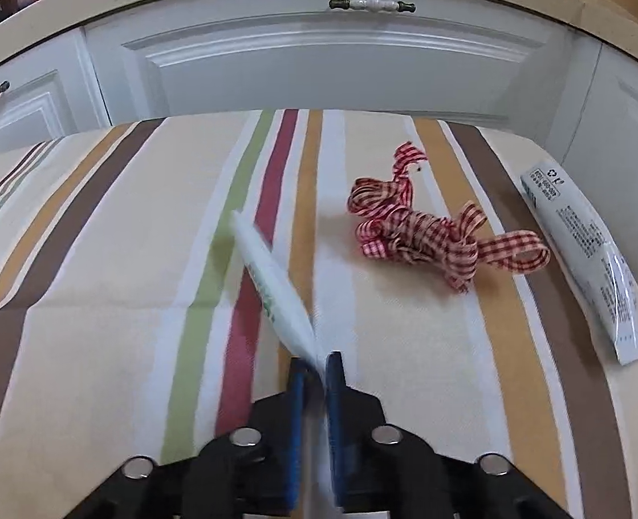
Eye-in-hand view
the spot at pixel (x=525, y=467) vs the spot at pixel (x=167, y=212), which is further away
The spot at pixel (x=167, y=212).

Figure out whether the spot at pixel (x=231, y=333) or the spot at pixel (x=397, y=66) is nearer the camera.
The spot at pixel (x=231, y=333).

Please compare the spot at pixel (x=74, y=339) and the spot at pixel (x=143, y=103) and say which is nearer to the camera.
The spot at pixel (x=74, y=339).

what depth is the spot at pixel (x=435, y=297) at
Approximately 149 millimeters.

How far is the spot at pixel (x=167, y=212) located from the spot at pixel (x=74, y=339)?
Approximately 92 millimeters.

